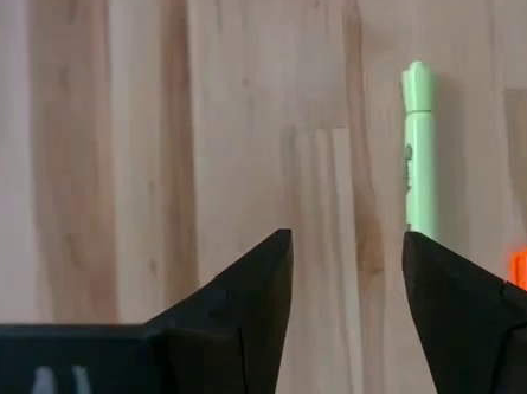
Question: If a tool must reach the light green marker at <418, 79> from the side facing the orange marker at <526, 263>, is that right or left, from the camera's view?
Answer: Right.

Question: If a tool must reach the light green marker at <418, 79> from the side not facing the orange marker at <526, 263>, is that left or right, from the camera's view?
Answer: Left.

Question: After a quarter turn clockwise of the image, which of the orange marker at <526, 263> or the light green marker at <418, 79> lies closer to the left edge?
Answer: The orange marker.

